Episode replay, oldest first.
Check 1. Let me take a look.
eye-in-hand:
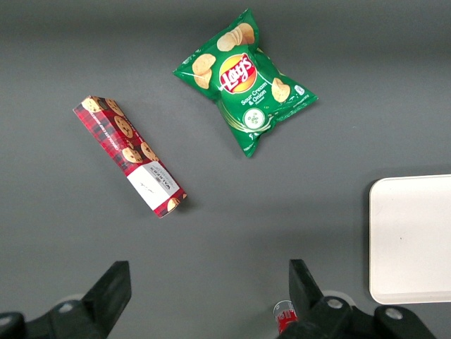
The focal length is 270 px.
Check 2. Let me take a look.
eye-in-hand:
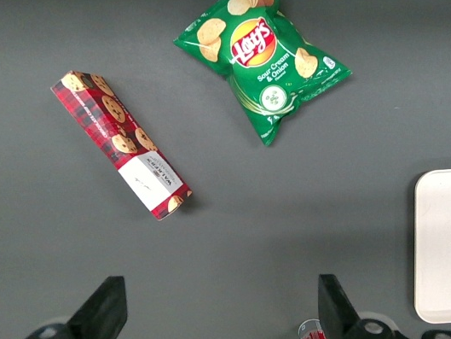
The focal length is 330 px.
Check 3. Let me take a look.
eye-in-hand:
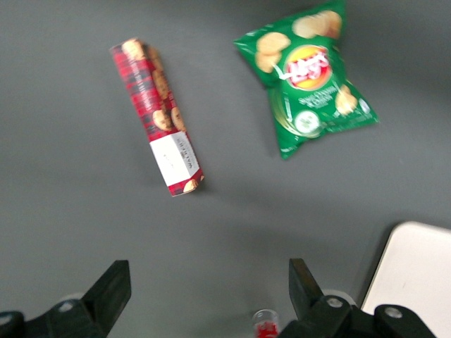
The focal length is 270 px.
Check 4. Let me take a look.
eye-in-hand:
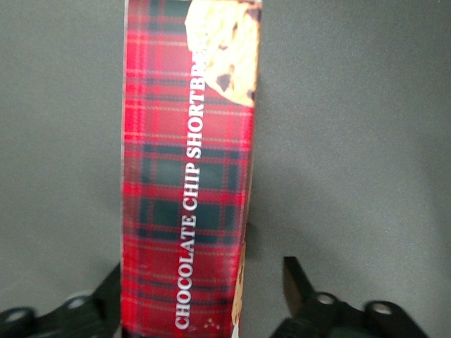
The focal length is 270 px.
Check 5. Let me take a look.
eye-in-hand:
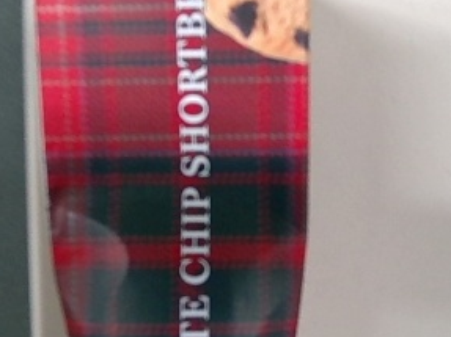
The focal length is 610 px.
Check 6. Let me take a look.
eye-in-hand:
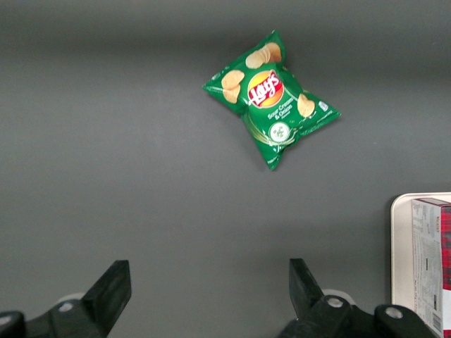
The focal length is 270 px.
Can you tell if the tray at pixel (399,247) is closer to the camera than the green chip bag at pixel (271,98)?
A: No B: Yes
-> A: No
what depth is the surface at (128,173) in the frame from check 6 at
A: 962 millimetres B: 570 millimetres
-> B: 570 millimetres
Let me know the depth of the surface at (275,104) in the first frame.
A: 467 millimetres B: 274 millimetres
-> A: 467 millimetres
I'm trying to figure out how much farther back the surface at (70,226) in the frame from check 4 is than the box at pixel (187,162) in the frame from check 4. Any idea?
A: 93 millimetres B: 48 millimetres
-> A: 93 millimetres
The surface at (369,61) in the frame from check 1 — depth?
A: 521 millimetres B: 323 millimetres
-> A: 521 millimetres
